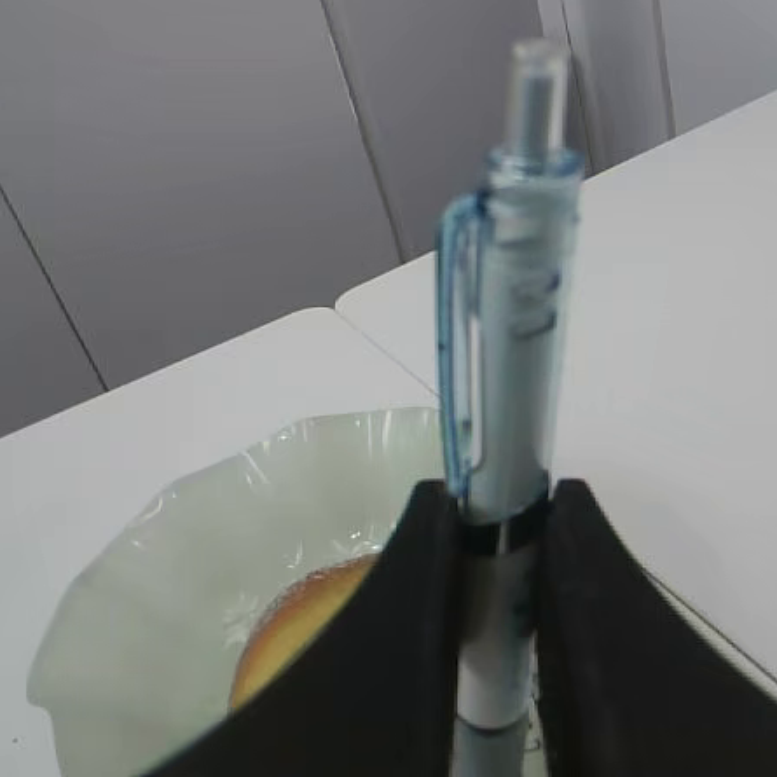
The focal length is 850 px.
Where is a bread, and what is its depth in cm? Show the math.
Pixel: (297, 615)
Endpoints: (235, 678), (354, 559)
Apparent span = √((354 − 235)² + (678 − 559)²) = 168 px
Real span ≈ 6.2 cm
Depth = focal length × real span ÷ apparent span = 850 × 6.2 ÷ 168 = 31.4 cm
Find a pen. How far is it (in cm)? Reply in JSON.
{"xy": [507, 236], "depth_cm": 9.3}
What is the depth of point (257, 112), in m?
1.055
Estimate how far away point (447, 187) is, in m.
1.215
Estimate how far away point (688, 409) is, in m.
0.485
